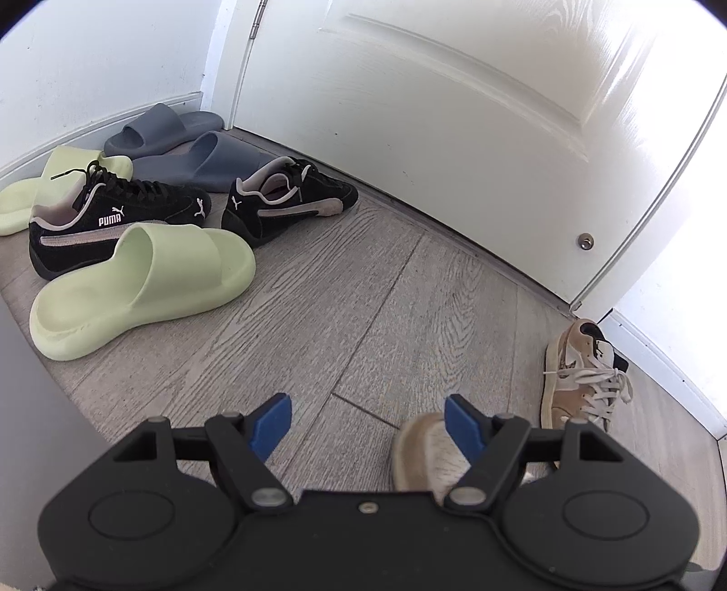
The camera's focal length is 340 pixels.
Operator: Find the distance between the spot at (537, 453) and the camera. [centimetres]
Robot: 8.6 cm from the camera.
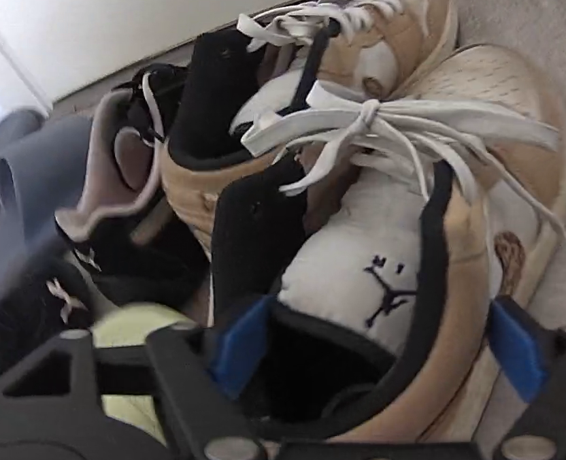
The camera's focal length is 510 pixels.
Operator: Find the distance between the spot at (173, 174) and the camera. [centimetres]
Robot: 21.8 cm from the camera.
